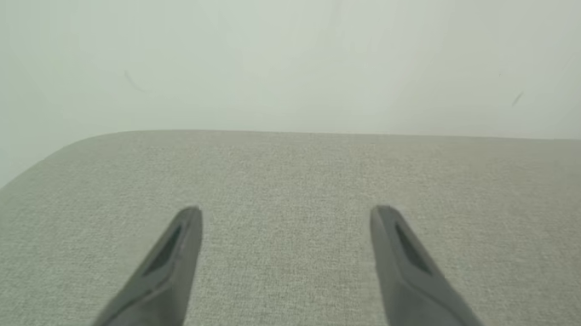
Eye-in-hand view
Which of these is closer to the viewer: the surface at (x=7, y=261) or the surface at (x=509, y=191)? the surface at (x=7, y=261)
Which of these is closer to the viewer: the surface at (x=98, y=161) or the surface at (x=61, y=97)? the surface at (x=98, y=161)
Which of these is closer to the viewer: the surface at (x=427, y=281) or the surface at (x=422, y=54)? the surface at (x=427, y=281)
Compute the depth of the surface at (x=71, y=40) in camera coordinates. (Unit: centimetres) 64.5 centimeters
How far is the surface at (x=427, y=281) from the surface at (x=98, y=161)? (Unit: centimetres) 43.2 centimeters
In three-dimensional space, how far apart are the surface at (x=509, y=191) and the surface at (x=61, y=97)? (Unit: centimetres) 66.7 centimeters
